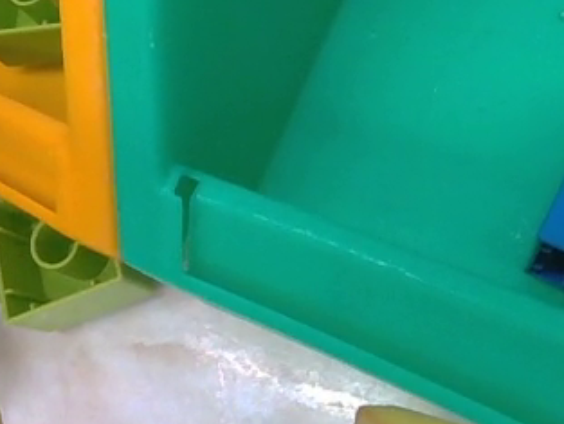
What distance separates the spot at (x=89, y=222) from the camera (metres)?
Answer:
0.141
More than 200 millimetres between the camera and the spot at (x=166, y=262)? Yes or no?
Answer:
no
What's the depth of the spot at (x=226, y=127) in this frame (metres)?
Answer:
0.141
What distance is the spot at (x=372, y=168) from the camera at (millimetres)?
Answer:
165
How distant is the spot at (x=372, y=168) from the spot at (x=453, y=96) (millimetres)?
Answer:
24
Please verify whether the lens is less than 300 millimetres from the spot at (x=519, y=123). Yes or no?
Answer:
yes
